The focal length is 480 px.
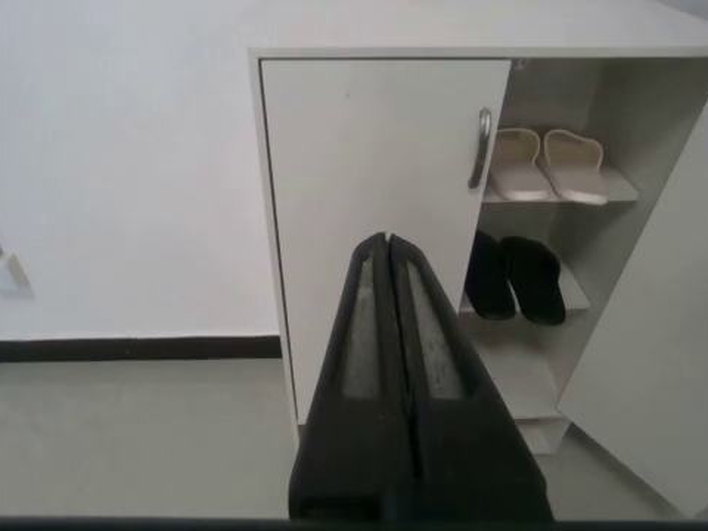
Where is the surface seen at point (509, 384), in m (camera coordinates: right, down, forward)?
(0.288, 0.220, 0.895)

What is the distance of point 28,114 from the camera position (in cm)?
73.2

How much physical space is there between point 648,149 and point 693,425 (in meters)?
0.38

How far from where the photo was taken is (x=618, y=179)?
67.7 cm

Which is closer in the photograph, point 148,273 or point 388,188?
point 388,188

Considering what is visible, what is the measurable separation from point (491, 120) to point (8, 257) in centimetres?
88.3

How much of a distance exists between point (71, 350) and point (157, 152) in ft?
1.78

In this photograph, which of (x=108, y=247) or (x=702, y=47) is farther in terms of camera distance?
(x=108, y=247)

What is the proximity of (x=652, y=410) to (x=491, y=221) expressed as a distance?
1.309 feet

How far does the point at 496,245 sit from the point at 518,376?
0.854 feet

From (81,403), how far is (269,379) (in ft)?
1.28

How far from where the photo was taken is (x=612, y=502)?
891 mm

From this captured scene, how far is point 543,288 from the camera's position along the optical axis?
77.9cm

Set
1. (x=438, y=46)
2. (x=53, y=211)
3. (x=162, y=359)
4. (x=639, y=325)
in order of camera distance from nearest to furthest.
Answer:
(x=438, y=46)
(x=639, y=325)
(x=53, y=211)
(x=162, y=359)

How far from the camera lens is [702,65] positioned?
0.53m

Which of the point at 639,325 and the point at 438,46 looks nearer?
the point at 438,46

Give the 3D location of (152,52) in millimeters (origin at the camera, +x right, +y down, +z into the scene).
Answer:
(-288, -305, 690)

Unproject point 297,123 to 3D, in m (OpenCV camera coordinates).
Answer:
(-0.055, -0.139, 0.474)

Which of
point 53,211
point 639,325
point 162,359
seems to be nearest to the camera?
point 639,325

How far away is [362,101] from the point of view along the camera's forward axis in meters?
0.47

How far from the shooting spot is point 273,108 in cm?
46.2

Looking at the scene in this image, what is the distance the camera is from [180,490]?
2.878 feet

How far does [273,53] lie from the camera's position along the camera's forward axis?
1.408 feet
